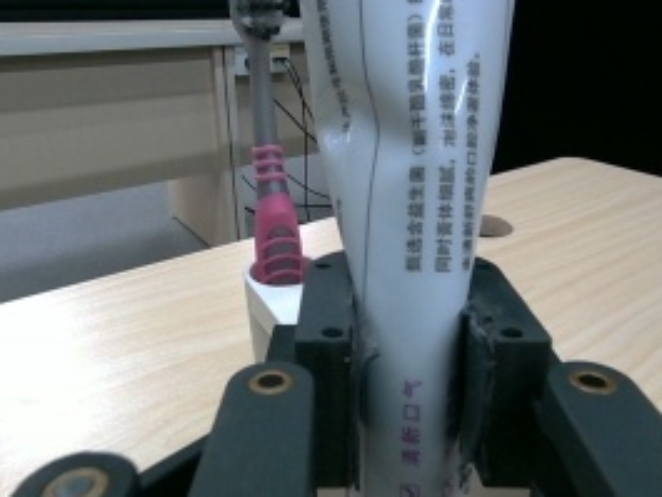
The camera sees the spot at pixel column 445, row 328 at a depth of 0.087 m.
The camera sees the spot at pixel column 448, row 108 at a depth of 0.078 m.
The camera sees the spot at pixel column 413, row 173 at a depth of 0.080 m.
